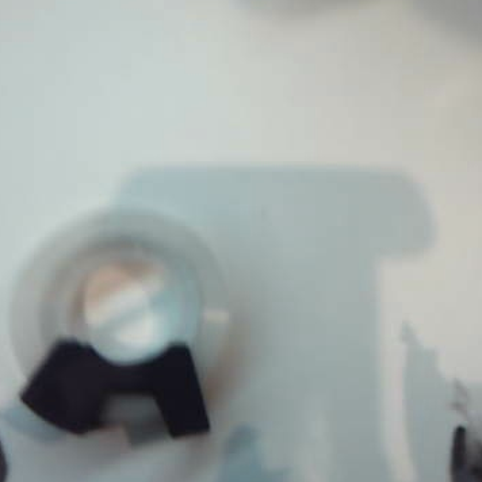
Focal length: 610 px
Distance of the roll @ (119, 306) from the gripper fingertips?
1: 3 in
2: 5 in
1
